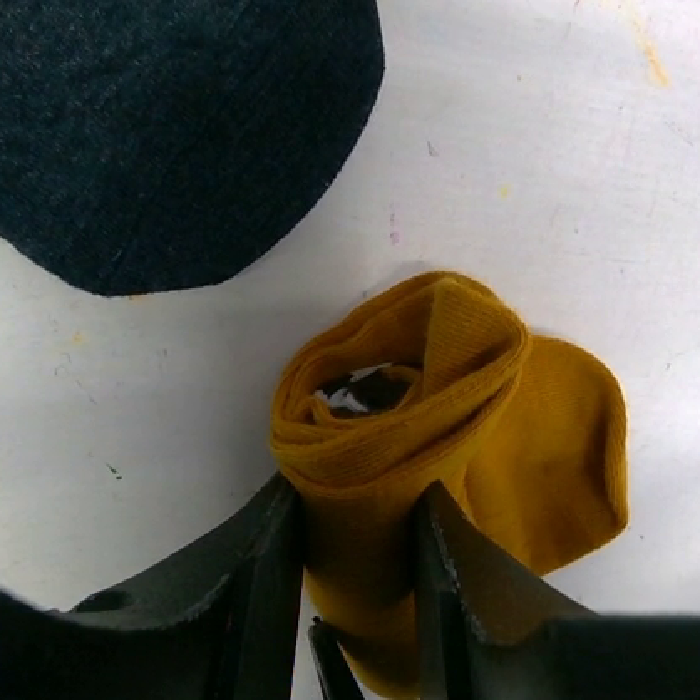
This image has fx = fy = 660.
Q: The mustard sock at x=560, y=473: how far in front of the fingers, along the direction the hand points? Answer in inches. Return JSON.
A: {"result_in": 0.8}
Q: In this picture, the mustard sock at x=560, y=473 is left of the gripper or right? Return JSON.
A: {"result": "right"}
